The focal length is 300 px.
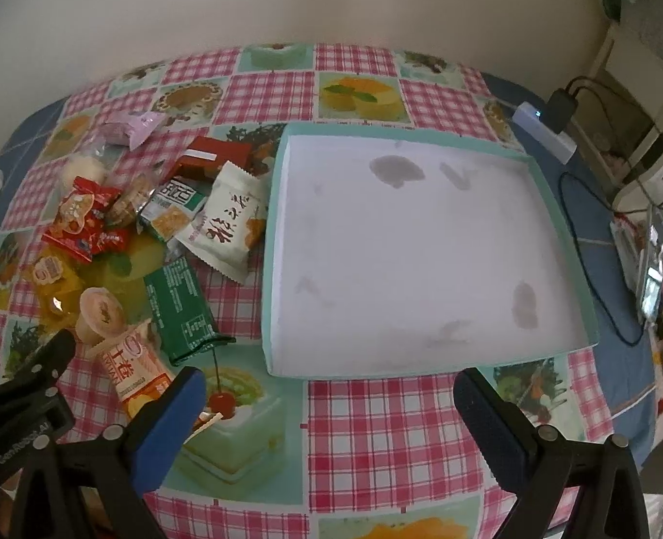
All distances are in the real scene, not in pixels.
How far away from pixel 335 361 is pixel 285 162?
17.4cm

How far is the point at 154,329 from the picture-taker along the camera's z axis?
7.40 inches

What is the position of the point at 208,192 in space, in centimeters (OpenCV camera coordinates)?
(-11.0, -7.1, 24.9)

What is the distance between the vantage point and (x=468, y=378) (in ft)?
0.283

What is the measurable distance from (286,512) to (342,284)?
0.165 metres

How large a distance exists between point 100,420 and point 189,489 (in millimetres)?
92

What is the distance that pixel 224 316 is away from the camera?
208 mm

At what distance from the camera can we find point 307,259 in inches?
8.97

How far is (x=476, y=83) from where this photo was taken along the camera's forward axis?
0.382 m

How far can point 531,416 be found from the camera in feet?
0.587

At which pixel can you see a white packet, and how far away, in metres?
(225, 225), 0.207 metres

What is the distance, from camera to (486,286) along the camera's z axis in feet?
0.748

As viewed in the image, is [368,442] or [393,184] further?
[393,184]

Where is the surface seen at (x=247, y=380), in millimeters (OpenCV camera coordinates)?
(-57, 76, 188)

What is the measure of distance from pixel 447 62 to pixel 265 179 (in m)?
0.396

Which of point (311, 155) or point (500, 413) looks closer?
point (500, 413)

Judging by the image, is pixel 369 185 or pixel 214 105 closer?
pixel 369 185

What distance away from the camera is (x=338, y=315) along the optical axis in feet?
0.691
